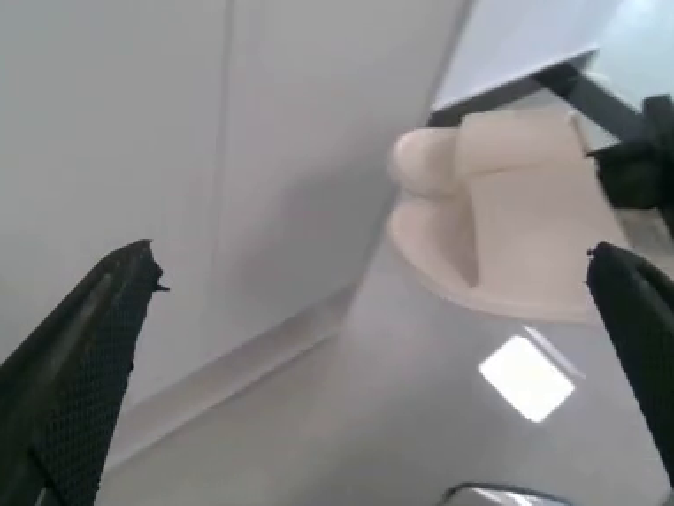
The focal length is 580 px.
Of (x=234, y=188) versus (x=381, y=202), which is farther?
(x=381, y=202)

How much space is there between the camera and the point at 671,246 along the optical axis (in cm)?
35.2

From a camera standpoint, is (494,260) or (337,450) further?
(337,450)

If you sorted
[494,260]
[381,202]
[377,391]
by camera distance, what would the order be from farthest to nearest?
1. [377,391]
2. [381,202]
3. [494,260]

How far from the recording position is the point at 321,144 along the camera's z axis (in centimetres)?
56.9

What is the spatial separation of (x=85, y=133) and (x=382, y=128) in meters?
0.340

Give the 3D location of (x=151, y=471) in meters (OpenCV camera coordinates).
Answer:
(-0.257, 0.303, 0.778)

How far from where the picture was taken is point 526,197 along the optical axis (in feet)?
1.095

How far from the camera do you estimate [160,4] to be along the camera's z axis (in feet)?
1.182

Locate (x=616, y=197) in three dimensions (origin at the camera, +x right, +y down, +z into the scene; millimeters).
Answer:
(166, -33, 347)

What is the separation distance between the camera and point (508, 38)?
5.019ft

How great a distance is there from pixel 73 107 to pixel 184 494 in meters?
0.608

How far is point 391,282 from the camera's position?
43.51 inches

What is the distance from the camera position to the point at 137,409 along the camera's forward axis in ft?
2.064

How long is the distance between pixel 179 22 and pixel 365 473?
0.694 meters

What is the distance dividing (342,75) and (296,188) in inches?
4.69

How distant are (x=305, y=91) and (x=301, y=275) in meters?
0.260

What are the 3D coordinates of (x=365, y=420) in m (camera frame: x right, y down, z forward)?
(0.045, 0.269, 0.914)

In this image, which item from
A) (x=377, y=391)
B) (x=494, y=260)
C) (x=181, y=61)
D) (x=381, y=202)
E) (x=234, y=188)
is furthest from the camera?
(x=377, y=391)

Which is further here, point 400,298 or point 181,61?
point 400,298

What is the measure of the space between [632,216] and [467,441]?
65.1 centimetres

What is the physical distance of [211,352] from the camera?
664mm

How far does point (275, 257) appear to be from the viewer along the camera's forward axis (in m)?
0.634
